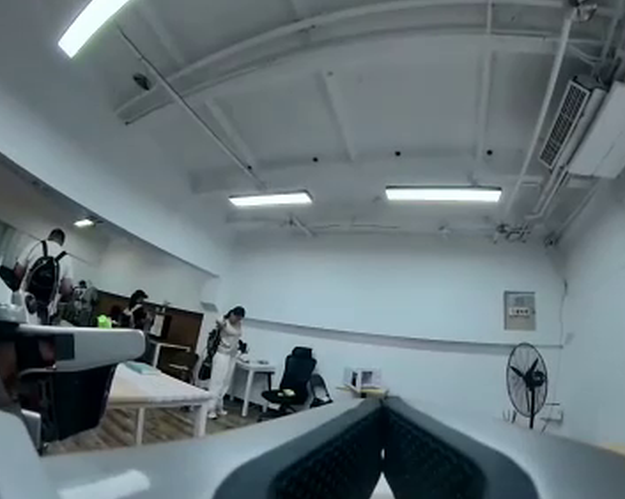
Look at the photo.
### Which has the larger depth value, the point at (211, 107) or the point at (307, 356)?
the point at (307, 356)

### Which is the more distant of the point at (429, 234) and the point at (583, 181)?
the point at (429, 234)

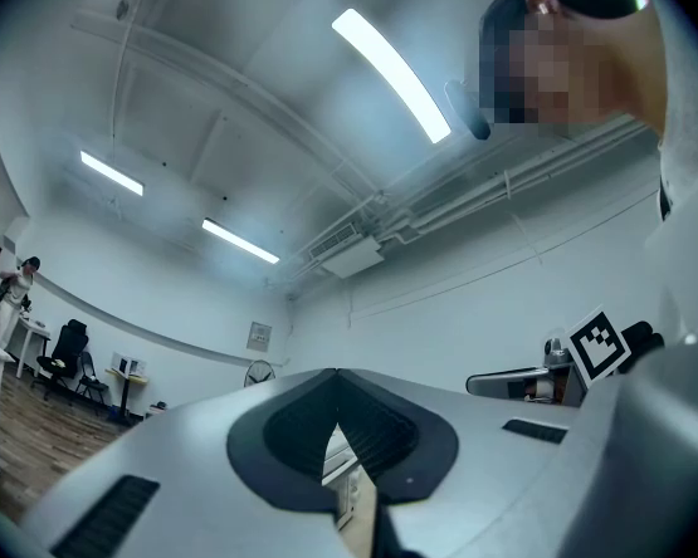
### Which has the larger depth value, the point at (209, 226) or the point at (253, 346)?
the point at (253, 346)

